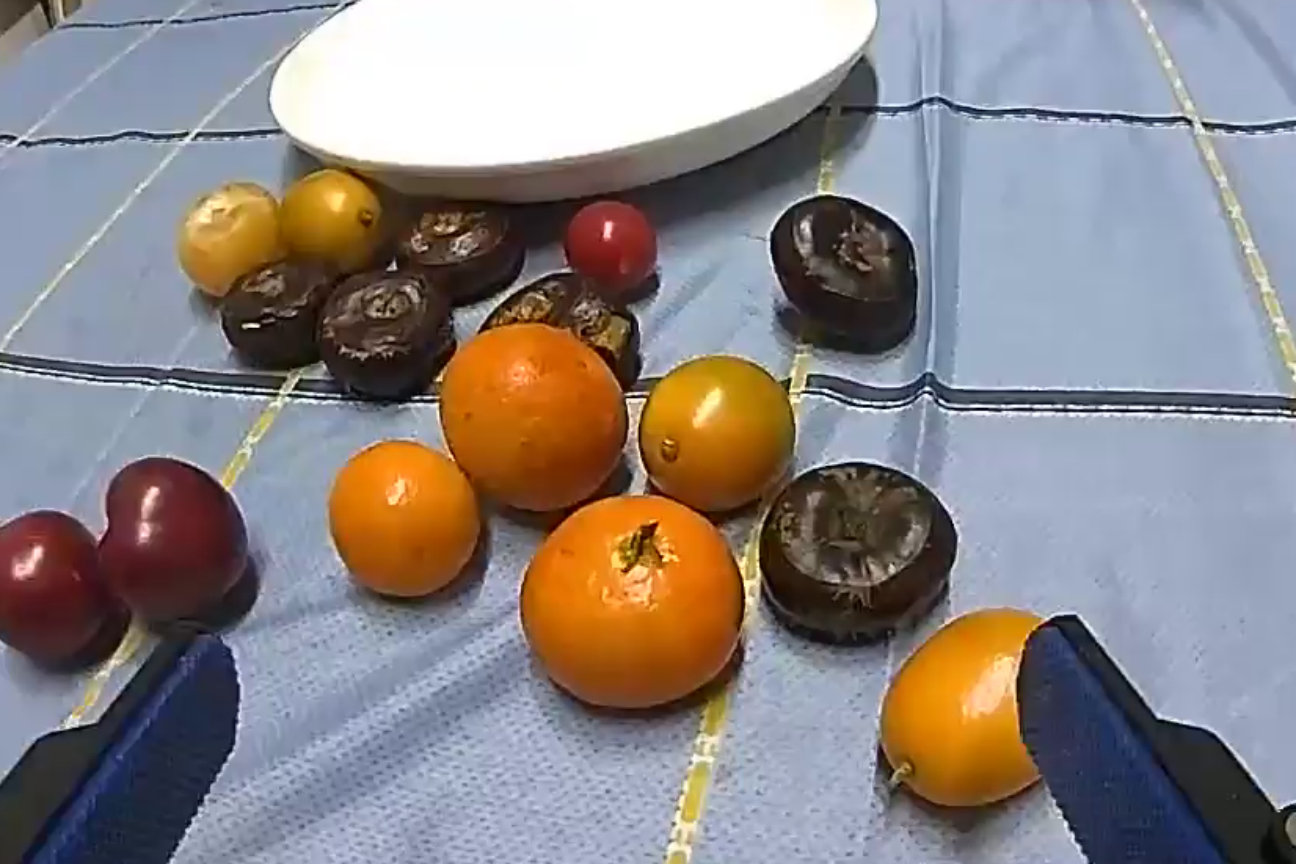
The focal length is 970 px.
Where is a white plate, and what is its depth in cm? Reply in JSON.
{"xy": [559, 69], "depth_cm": 41.9}
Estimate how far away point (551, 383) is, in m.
0.219
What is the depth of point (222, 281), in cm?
31.3
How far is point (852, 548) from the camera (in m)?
0.195
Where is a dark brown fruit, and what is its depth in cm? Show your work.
Position in the image: (855, 551)
Opposite edges: (758, 552), (956, 552)
Size in pixels = 956 − 758 = 198 px
Real size ≈ 4.2 cm
Depth = focal length × real size / size in pixels = 970 × 4.2 / 198 = 20.6 cm
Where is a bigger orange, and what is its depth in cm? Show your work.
Position in the image: (532, 410)
Opposite edges: (532, 323), (532, 510)
Size in pixels = 510 − 323 = 187 px
Real size ≈ 4.4 cm
Depth = focal length × real size / size in pixels = 970 × 4.4 / 187 = 22.8 cm
